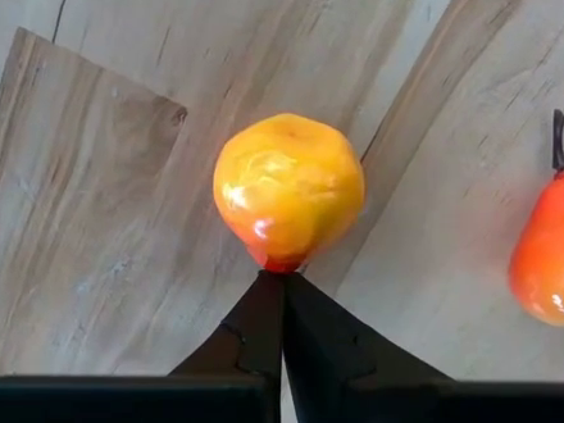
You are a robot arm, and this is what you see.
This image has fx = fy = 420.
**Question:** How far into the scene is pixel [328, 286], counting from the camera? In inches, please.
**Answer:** Pixel [328, 286] sits about 4.4 in away.

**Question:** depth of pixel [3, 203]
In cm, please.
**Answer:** Maybe 9.2 cm.

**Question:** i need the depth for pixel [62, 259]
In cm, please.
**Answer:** 9.8 cm.

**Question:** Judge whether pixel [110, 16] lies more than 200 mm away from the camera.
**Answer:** no

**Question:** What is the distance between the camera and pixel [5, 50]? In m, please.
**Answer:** 0.084 m from the camera.

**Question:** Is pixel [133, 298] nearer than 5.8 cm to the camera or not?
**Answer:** no

